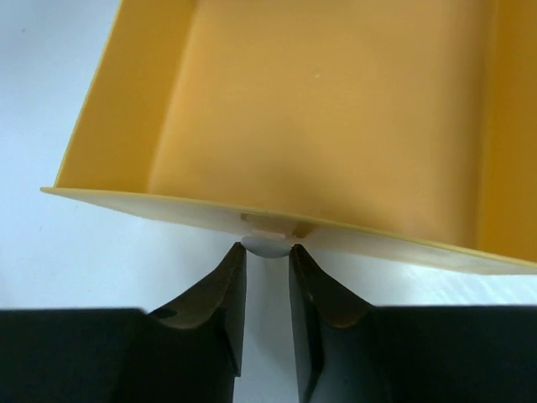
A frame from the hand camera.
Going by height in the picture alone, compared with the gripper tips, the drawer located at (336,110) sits higher.
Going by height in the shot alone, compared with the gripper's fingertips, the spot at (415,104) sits higher.
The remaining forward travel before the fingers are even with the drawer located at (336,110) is 8 centimetres.
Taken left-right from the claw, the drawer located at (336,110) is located 4 centimetres to the right.
